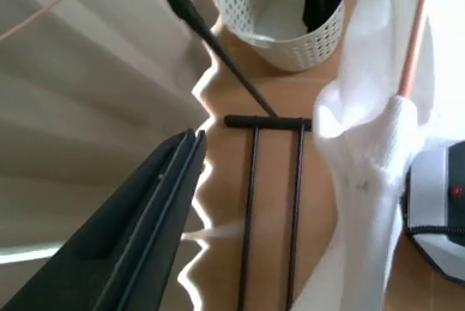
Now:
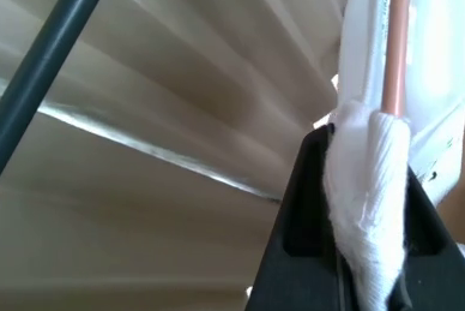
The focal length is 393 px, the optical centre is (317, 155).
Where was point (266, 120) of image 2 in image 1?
[128, 162]
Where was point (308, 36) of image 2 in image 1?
[150, 54]
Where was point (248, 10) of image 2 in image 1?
[65, 50]
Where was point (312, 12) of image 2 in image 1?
[147, 28]
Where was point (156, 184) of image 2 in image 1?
[5, 289]
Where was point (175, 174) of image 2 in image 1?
[29, 267]
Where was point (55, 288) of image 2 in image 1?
out of view
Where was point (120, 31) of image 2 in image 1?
out of view
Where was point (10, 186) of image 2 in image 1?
out of view
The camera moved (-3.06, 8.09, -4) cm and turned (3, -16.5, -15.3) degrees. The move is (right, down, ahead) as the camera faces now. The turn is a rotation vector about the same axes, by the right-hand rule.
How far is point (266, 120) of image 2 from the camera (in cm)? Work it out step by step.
Match in image 1: (128, 162)
Lens distortion: small
Corrected for the turn = (128, 162) rotated by (-3, 16.5, 15.3) degrees = (254, 149)
Parallax in y = 149 - 120 = 29 px
Pixels from centre = 149 - 155 = -6 px
Depth = (focal length * move down - pixels from centre * move ahead) / parallax = (393 * 8.09 - (-6) * (-4)) / 29 = (3179.37 - 24) / 29 = 3155.37 / 29 = 108.8 cm
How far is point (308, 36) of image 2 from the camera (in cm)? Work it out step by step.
Match in image 1: (150, 54)
Lens distortion: small
Corrected for the turn = (150, 54) rotated by (-3, 16.5, 15.3) degrees = (299, 58)
Parallax in y = 58 - 36 = 22 px
Pixels from centre = 58 - 155 = -97 px
Depth = (focal length * move down - pixels from centre * move ahead) / parallax = (393 * 8.09 - (-97) * (-4)) / 22 = (3179.37 - 388) / 22 = 2791.37 / 22 = 126.9 cm
